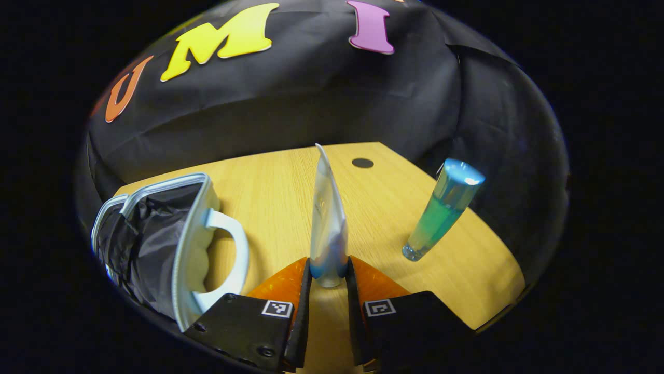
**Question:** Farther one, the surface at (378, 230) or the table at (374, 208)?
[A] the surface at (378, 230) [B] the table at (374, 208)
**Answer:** B

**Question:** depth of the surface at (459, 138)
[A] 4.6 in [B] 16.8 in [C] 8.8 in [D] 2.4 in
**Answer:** B

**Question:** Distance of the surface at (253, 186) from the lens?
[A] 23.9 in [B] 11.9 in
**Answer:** B

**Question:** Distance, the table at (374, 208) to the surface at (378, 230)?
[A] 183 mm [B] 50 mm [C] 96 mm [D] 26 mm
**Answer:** B

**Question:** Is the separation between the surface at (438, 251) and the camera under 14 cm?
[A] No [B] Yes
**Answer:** A

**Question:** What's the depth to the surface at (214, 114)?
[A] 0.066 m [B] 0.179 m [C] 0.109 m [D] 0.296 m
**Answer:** D

